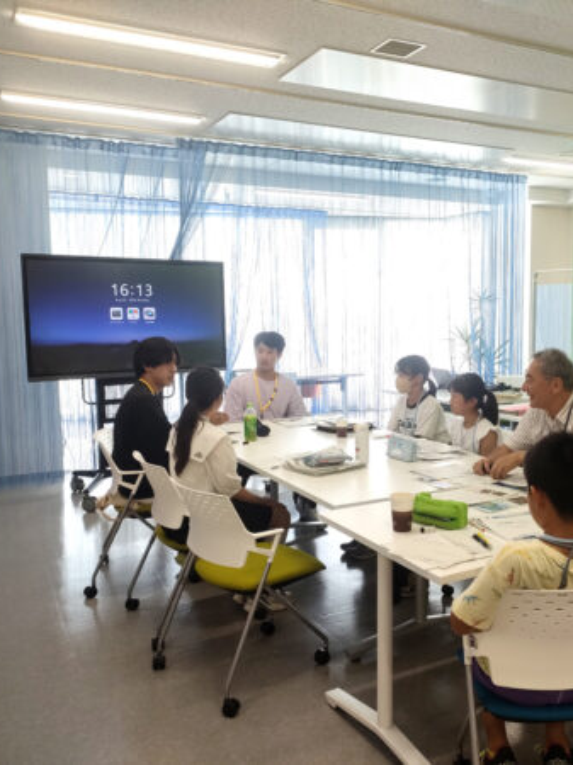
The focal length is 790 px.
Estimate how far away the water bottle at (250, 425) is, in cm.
451.0
